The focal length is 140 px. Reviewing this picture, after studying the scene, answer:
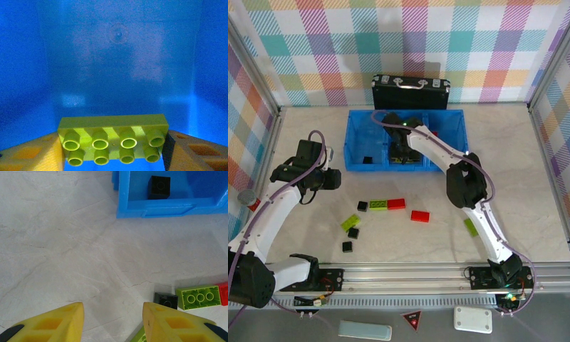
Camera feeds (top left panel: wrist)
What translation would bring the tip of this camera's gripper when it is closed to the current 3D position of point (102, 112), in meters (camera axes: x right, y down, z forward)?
(-0.011, -0.011, 0.034)

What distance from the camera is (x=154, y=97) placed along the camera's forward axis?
0.401ft

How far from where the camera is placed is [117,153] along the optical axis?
9.2cm

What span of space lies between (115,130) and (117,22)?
0.267ft

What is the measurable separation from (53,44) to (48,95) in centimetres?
4.4

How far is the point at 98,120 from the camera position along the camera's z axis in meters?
0.085

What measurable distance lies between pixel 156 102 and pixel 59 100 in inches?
3.38

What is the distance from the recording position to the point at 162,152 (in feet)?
0.291

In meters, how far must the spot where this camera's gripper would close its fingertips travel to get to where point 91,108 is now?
0.041

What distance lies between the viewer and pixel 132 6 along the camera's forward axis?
4.22 inches

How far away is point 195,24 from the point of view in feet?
0.356

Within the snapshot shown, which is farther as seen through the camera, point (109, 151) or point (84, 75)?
point (84, 75)

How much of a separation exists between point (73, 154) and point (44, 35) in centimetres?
9.2

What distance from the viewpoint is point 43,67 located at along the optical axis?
114 millimetres

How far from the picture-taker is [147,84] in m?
0.120

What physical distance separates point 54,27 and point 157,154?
120mm

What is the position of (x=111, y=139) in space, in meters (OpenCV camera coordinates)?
(-0.001, 0.033, 0.086)

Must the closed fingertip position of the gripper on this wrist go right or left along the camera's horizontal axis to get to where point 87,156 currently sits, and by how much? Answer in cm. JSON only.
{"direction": "left", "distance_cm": 1.8}

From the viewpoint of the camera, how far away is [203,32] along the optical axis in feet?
0.348

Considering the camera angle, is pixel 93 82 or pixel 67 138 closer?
pixel 67 138

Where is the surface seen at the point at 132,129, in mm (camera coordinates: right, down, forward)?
(12, 25, 82)

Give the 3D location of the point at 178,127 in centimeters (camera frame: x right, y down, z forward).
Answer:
(6.1, 3.8, 12.7)

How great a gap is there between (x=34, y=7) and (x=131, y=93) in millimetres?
102

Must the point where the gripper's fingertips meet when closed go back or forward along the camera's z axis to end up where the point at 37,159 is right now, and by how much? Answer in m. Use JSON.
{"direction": "back", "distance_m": 0.035}

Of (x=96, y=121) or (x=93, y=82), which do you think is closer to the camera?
(x=96, y=121)
